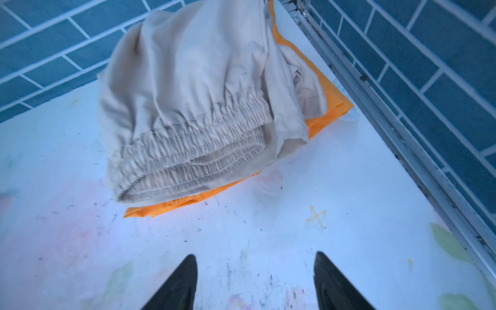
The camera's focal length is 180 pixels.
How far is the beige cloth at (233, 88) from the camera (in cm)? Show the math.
Actual size: about 22.4 cm
Edges: (99, 121), (310, 70)
Size in the image = sqrt((310 - 99)^2 + (121 - 70)^2) = 217 px
Depth = focal length * actual size / size in the image = 180 * 22.4 / 217 = 18.6 cm
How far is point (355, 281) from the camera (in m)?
0.186
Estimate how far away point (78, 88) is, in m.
0.394
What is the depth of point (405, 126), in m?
0.264
